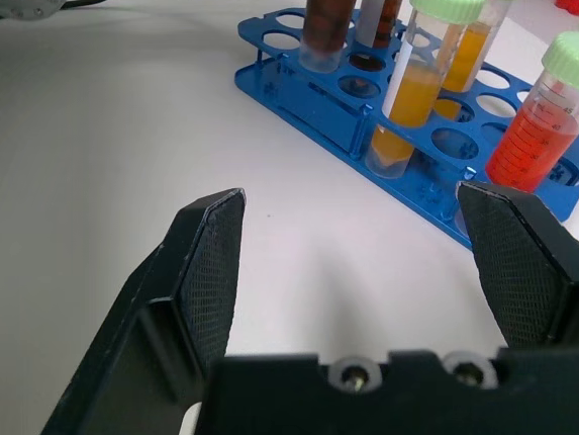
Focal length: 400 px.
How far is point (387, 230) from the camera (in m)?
0.23
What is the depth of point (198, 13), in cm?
36.6
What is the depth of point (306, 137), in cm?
28.0
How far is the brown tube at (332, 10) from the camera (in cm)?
22.7
